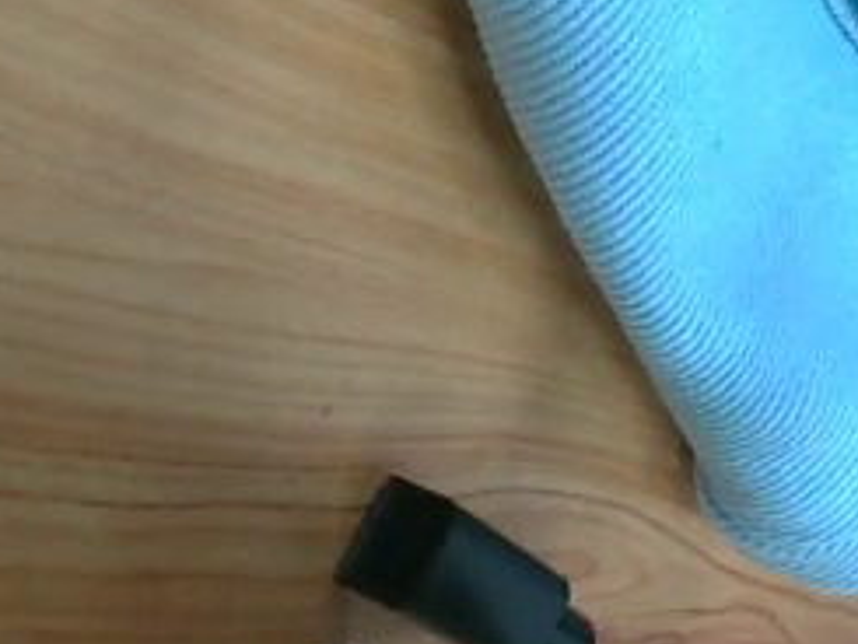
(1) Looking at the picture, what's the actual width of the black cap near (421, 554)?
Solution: 13 millimetres
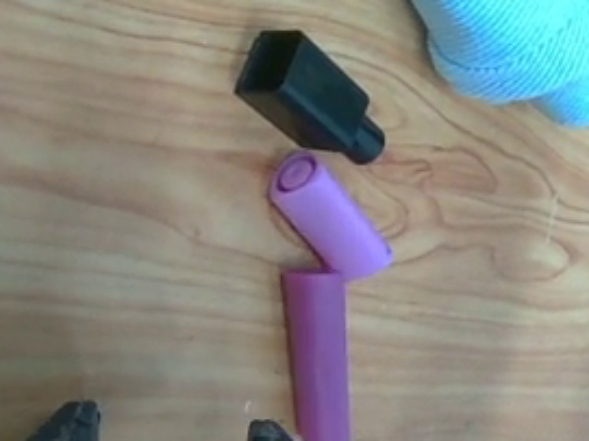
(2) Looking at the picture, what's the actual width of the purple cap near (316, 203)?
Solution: 12 millimetres
